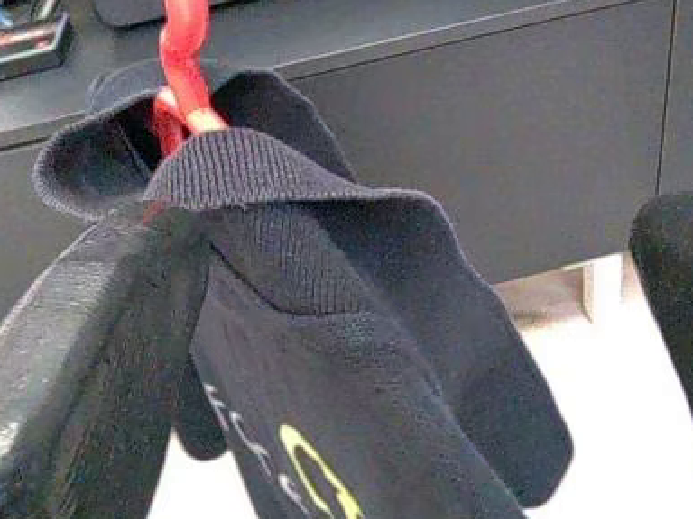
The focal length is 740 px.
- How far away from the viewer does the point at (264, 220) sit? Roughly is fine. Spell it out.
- Thirteen centimetres
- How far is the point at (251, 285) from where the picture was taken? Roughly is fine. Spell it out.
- Fourteen centimetres
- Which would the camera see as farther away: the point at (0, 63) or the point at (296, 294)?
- The point at (0, 63)
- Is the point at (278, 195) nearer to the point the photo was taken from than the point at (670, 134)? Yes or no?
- Yes
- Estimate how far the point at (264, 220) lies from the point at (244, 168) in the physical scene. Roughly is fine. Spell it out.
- One centimetre
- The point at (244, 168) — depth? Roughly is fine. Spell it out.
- Thirteen centimetres
